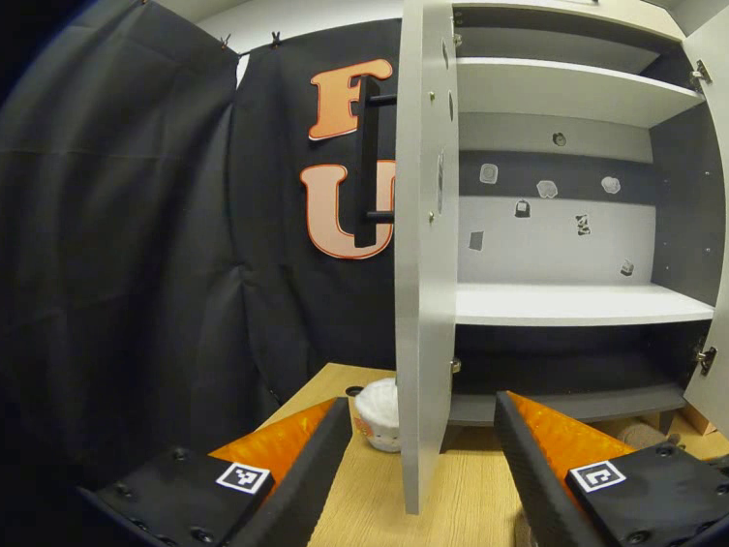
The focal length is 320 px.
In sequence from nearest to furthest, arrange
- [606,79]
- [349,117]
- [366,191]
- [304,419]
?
[304,419] < [366,191] < [606,79] < [349,117]

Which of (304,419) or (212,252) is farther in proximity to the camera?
(212,252)

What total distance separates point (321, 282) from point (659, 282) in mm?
988

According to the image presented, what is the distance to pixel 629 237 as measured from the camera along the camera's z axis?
0.532 m

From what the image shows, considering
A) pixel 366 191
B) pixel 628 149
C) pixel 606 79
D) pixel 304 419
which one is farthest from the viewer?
pixel 628 149

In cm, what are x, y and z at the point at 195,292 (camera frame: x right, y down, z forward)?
(-56.1, 7.5, 90.8)

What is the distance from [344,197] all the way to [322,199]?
0.073 metres

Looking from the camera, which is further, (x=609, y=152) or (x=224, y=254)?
(x=224, y=254)

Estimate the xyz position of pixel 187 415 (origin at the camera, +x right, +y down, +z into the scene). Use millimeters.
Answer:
(-629, 539, 822)

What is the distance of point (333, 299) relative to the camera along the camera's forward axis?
3.342ft

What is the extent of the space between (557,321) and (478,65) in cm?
50.4

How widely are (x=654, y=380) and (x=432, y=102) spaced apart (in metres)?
0.701

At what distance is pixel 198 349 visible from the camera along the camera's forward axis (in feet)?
2.963

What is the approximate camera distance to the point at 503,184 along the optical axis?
634 mm

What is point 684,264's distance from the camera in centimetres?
38.1

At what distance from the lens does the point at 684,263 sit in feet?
1.249

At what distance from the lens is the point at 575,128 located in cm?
54.2

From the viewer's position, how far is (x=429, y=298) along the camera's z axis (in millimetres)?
215

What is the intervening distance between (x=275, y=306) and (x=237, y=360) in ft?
0.874

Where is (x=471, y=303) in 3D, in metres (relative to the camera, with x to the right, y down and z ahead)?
(0.179, 0.059, 0.495)

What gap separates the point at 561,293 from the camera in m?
0.504

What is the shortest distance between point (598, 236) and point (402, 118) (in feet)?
2.143

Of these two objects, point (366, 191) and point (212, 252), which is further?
point (212, 252)
